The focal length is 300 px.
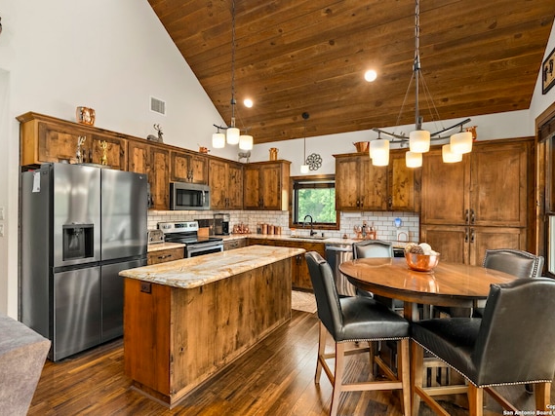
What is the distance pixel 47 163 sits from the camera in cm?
289

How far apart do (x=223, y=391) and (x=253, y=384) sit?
0.78 feet

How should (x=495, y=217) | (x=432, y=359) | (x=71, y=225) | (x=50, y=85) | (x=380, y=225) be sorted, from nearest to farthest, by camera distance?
(x=432, y=359) < (x=71, y=225) < (x=50, y=85) < (x=495, y=217) < (x=380, y=225)

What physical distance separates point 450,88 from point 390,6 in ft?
4.78

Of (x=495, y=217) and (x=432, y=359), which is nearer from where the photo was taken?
(x=432, y=359)

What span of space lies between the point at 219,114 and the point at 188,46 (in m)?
1.31

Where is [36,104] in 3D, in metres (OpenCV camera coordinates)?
(-2.64, -1.13, 3.27)

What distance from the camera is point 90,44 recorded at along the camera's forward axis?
3.78m

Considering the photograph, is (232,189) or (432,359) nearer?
(432,359)

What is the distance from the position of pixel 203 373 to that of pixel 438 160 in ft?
13.3

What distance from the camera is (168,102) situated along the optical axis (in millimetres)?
4880

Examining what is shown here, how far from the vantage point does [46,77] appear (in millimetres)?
3359

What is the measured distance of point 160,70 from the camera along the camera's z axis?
4.74 meters

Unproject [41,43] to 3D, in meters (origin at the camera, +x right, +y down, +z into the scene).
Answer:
(-2.62, -1.83, 3.32)

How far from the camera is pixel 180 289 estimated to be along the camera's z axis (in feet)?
7.16

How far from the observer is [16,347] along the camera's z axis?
1.14m

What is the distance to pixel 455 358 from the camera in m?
1.75

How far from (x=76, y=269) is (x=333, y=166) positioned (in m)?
4.23

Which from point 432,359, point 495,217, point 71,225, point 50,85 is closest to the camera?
point 432,359

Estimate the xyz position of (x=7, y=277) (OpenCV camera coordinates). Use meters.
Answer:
(-2.75, 0.70, 3.03)

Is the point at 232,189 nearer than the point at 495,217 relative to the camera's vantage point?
No

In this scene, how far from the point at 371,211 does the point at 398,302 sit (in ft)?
8.01

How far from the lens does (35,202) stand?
2.89m
